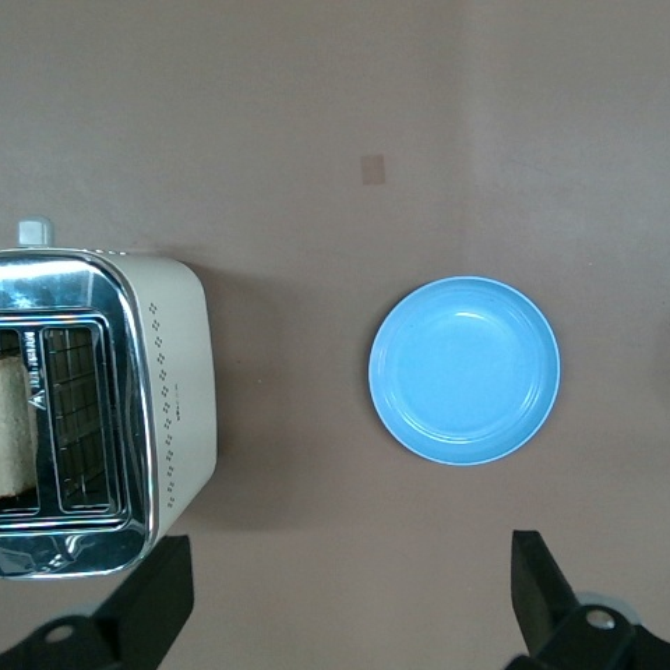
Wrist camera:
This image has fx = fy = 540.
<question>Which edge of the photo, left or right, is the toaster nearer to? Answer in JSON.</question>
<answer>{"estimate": "left"}</answer>
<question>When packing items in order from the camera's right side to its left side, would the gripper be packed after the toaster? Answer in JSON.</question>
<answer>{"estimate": "no"}</answer>
